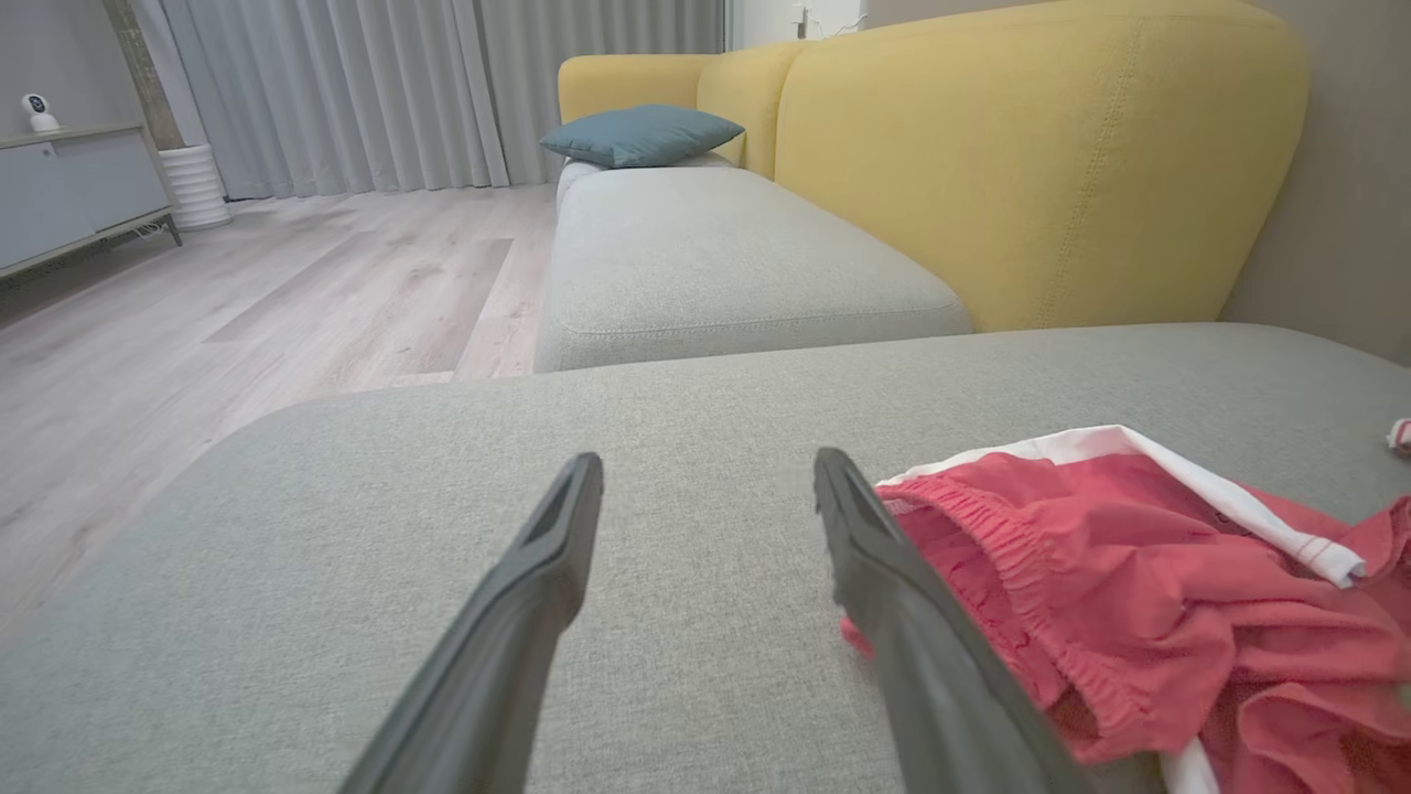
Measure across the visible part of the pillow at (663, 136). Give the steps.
Physical size ≈ 61.5 cm
Edge pixels: (546, 136), (736, 136)
Apparent size = 736 - 546 = 190 px
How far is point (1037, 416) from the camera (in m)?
0.360
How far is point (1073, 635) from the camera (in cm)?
17.8
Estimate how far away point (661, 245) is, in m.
0.784
